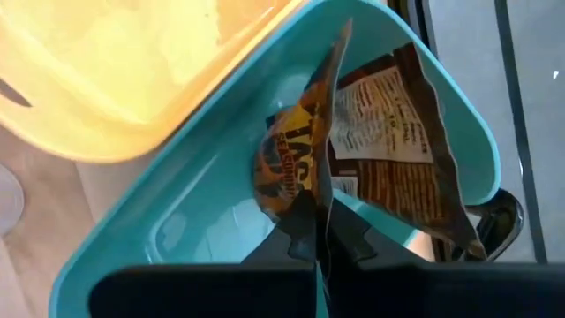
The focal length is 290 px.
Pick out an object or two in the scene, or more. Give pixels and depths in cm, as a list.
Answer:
- teal bin (177, 220): 18.9 cm
- seasoning packet (371, 151): 14.3 cm

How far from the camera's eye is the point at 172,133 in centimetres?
11.6

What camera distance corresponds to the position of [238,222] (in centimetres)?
20.1

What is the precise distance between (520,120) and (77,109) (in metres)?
1.81

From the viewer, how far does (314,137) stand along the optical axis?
0.358 feet

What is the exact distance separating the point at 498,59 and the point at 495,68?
46 millimetres

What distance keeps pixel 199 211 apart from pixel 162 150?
0.09 meters

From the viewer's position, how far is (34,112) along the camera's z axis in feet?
0.38

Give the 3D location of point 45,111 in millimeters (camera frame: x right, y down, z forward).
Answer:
(-103, -20, 122)

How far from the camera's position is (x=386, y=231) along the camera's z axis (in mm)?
193

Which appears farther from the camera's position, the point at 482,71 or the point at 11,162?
the point at 482,71

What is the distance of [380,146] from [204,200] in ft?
0.39

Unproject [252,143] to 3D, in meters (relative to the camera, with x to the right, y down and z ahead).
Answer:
(-0.021, -0.010, 0.200)

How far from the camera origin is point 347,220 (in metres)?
0.08

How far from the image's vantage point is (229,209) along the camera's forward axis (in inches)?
7.84

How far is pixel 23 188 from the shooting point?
0.559ft

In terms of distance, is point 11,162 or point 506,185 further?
point 506,185

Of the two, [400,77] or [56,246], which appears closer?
[400,77]
